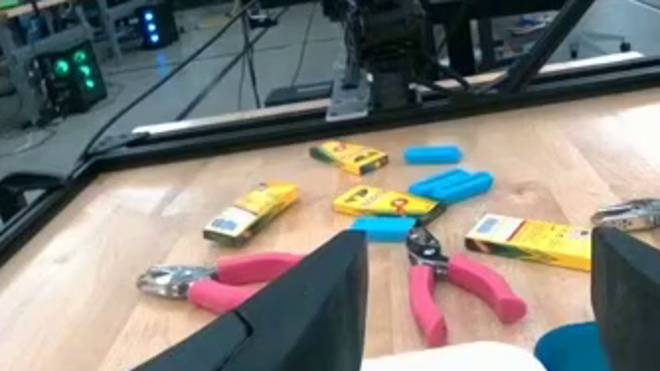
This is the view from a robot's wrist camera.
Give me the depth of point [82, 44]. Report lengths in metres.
Roughly 4.821 metres.
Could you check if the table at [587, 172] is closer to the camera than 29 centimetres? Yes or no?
No.
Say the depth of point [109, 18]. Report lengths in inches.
Roughly 201.9 inches.
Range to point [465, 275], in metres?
Roughly 0.417 metres.
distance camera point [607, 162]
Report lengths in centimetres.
Roughly 54.9 centimetres.
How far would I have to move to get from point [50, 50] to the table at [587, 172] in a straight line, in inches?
Roughly 188.3 inches.
